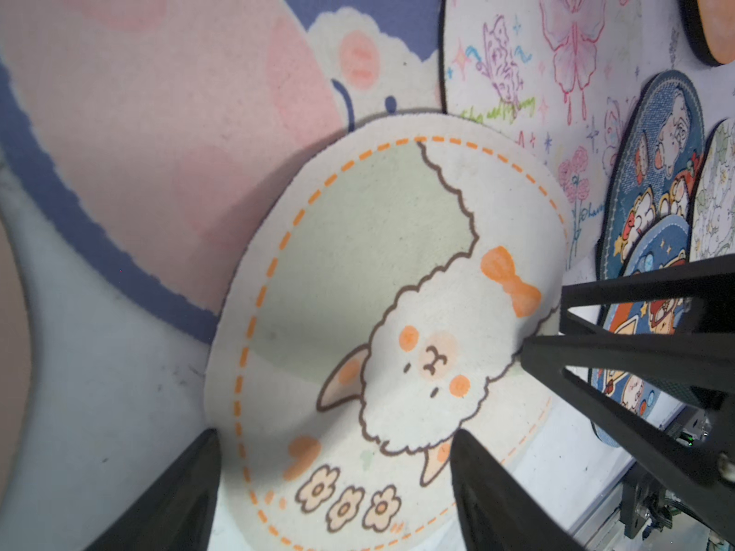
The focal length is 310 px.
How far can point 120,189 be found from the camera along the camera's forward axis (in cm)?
6.8

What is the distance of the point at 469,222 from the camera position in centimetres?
12.9

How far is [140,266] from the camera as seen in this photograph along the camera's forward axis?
0.073 metres

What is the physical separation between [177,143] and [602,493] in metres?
0.392

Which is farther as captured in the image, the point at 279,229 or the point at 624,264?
the point at 624,264

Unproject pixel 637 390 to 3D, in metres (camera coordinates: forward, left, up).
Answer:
(0.285, -0.227, -0.091)

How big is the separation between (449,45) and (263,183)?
0.085 m

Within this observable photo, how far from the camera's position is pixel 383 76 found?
0.103 metres

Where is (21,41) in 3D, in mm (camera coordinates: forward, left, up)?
(56, 70, 44)

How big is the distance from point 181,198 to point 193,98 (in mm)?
23

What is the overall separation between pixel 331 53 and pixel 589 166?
165mm

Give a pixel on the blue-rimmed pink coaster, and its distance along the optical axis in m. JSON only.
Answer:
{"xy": [143, 143], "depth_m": 0.069}

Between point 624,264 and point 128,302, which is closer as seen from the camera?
point 128,302

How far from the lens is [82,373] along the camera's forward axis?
0.230 feet

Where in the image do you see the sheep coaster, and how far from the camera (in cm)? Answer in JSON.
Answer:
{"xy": [382, 287], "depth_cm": 11.1}

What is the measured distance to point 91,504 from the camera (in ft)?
0.248

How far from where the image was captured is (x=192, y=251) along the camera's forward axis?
7.9cm

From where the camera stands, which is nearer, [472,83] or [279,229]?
[279,229]

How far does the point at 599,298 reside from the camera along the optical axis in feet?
0.553
